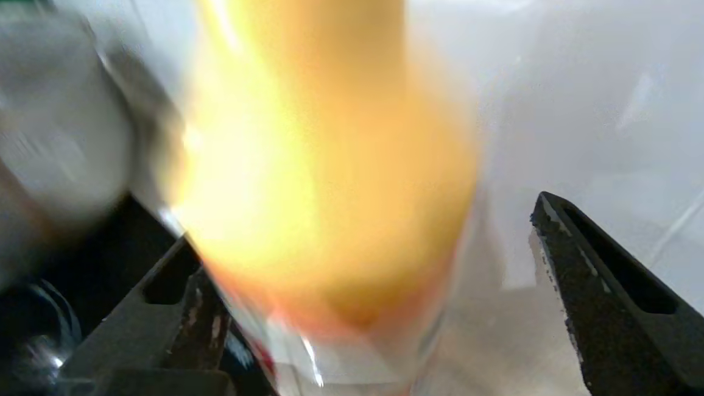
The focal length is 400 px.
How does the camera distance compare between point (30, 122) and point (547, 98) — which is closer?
point (547, 98)

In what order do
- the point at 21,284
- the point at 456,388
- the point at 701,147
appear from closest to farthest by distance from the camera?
the point at 701,147 → the point at 456,388 → the point at 21,284

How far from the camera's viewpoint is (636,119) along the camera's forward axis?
128 mm

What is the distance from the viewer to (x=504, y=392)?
20.2 cm

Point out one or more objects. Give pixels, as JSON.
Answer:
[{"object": "yellow-orange bottle", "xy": [327, 186]}]

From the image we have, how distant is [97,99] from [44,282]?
13.4cm

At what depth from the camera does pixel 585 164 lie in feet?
0.49

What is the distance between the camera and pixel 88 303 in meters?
0.26

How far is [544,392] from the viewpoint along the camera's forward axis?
0.20 meters

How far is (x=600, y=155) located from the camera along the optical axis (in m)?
0.14

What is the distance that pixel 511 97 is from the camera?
15.4 cm

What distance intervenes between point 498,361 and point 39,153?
306mm

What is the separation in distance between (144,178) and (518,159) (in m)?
0.31

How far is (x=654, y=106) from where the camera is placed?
0.402 ft

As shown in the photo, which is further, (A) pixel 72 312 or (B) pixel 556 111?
(A) pixel 72 312

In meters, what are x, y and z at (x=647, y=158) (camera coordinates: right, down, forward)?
(0.100, -0.014, 0.131)

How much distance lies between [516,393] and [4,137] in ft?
1.06

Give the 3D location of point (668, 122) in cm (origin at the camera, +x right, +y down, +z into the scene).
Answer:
(10.0, -2.4, 12.2)
